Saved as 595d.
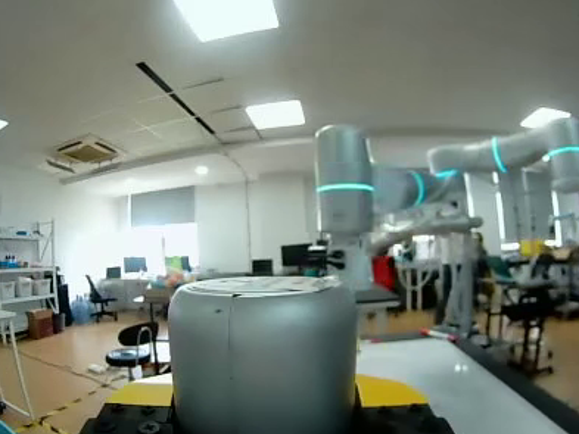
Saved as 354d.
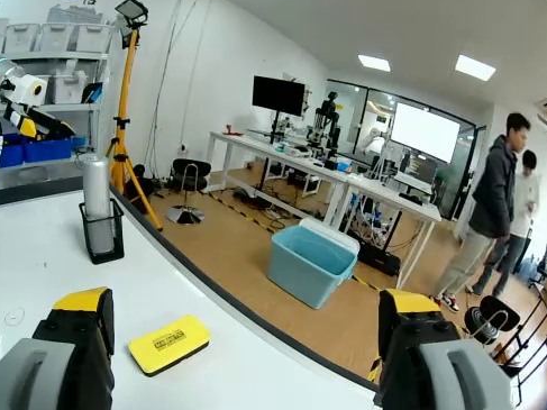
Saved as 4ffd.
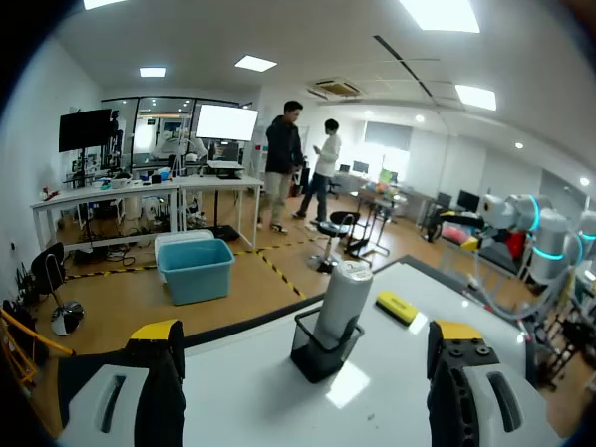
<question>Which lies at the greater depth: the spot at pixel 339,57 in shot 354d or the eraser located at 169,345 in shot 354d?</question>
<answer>The spot at pixel 339,57 in shot 354d.</answer>
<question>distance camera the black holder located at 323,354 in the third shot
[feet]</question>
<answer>0.7 ft.</answer>
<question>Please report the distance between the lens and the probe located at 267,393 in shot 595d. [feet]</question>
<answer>0.2 ft.</answer>
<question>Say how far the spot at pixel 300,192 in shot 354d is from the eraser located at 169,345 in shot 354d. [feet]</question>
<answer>11.4 ft.</answer>
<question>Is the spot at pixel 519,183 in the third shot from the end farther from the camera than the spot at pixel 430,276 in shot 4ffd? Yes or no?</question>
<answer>Yes.</answer>
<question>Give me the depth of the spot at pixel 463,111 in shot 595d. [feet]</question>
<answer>10.9 ft.</answer>
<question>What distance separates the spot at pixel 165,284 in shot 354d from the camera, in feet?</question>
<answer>1.2 ft.</answer>
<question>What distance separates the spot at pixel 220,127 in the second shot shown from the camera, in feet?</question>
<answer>10.6 ft.</answer>
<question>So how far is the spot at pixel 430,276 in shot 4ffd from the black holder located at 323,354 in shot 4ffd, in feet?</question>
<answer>2.0 ft.</answer>
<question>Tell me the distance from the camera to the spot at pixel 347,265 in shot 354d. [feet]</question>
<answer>5.1 ft.</answer>
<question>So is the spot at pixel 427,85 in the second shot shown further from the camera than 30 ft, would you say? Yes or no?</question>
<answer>No.</answer>
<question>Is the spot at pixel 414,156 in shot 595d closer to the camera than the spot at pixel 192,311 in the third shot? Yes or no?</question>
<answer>No.</answer>
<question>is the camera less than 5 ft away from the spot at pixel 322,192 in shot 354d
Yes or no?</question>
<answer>No.</answer>
